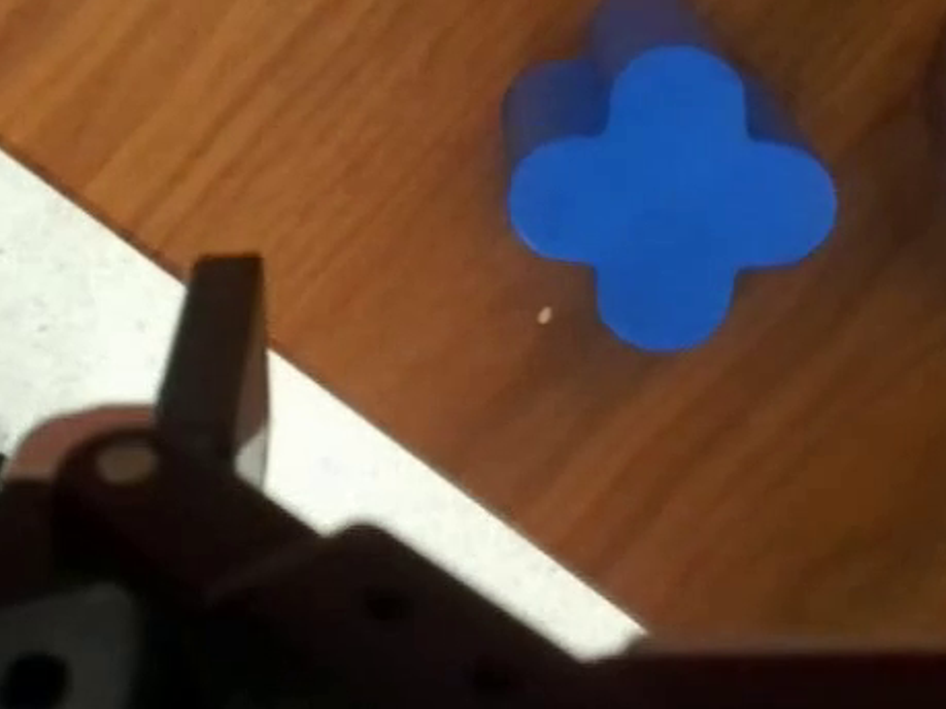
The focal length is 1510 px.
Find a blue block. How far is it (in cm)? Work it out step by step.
Position in the image: (672, 186)
Opposite edges: (561, 261), (755, 81)
Span in pixels = sqrt((755 - 561)^2 + (261 - 81)^2) = 265 px
True span: about 3.5 cm
Depth = focal length * true span / span in pixels = 1510 * 3.5 / 265 = 19.9 cm
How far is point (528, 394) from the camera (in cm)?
25.5
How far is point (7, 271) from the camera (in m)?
1.05
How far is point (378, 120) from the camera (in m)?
0.24
